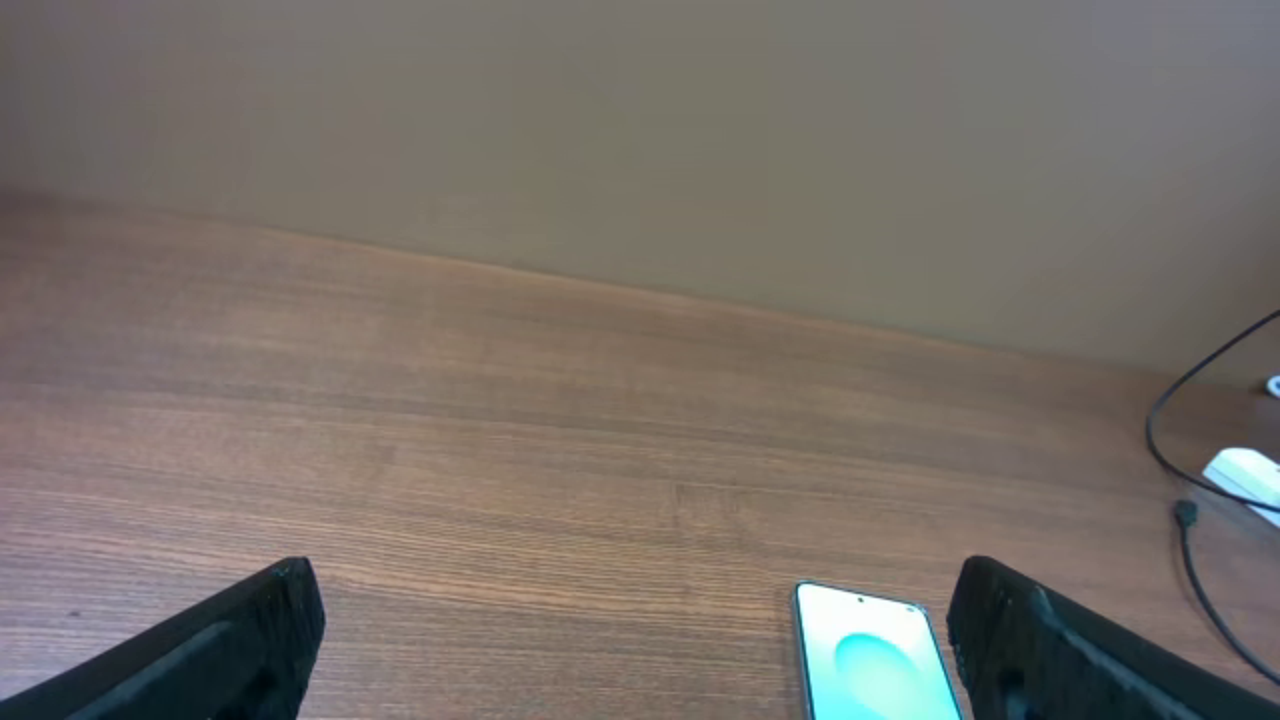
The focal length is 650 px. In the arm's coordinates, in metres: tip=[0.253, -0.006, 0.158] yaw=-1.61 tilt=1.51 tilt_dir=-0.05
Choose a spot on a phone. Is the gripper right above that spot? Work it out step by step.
Phone: at (869, 647)
Where the gripper would land: below the picture
Gap right in the picture ≈ 0.148 m
Gap up in the picture ≈ 0.136 m
Picture right, in the arm's axes = (cos(yaw), sin(yaw)) = (cos(-1.61), sin(-1.61)) = (-0.039, -0.999)
Picture up, in the arm's axes = (-sin(yaw), cos(yaw)) = (0.999, -0.039)
Move = gap right * picture right + gap up * picture up = 0.148 * (-0.039, -0.999) + 0.136 * (0.999, -0.039) = (0.130, -0.153) m
Target = tip + move = (0.253, -0.006) + (0.130, -0.153) = (0.383, -0.159) m
Distance to move = sqrt(0.130^2 + (-0.153)^2) = 0.201 m
Lined up (within 0.02 m)? 0.201 >= 0.02, so no
